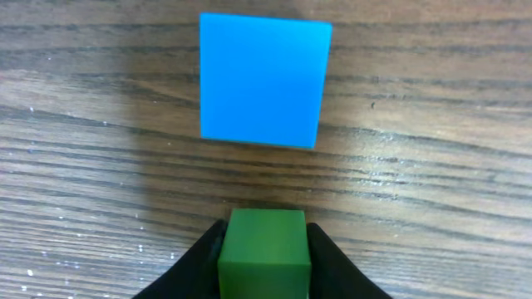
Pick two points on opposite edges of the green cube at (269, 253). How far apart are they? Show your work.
Real size ≈ 2.5 cm
Opposite edges: (219, 253), (309, 253)
Size in the image = 309 - 219 = 90 px
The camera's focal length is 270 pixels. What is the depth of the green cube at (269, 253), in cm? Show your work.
Distance = focal length · real size / size in the image = 270 · 2.5 / 90 = 7.5 cm
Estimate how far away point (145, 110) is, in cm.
8.8
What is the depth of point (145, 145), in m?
0.092
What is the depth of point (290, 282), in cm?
6.4
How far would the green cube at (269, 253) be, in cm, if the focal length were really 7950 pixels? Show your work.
Distance = focal length · real size / size in the image = 7950 · 2.5 / 90 = 220.8 cm
